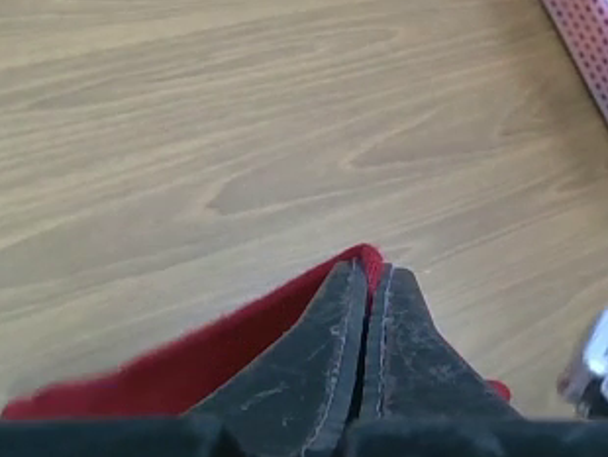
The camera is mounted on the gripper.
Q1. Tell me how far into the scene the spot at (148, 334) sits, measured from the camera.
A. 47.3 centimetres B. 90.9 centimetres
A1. A

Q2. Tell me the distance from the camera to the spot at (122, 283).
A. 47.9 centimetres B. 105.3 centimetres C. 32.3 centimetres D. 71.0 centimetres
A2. A

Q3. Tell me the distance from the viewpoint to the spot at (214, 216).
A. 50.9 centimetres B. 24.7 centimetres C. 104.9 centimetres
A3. A

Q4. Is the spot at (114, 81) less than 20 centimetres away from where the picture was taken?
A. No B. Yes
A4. A

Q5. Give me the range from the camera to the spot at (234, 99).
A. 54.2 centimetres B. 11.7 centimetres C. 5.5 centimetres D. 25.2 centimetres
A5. A

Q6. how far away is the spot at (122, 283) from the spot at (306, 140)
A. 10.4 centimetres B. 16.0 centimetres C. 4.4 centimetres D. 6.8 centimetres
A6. B

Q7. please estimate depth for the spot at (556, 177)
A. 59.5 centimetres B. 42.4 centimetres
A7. A

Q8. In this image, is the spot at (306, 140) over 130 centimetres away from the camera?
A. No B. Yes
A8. A

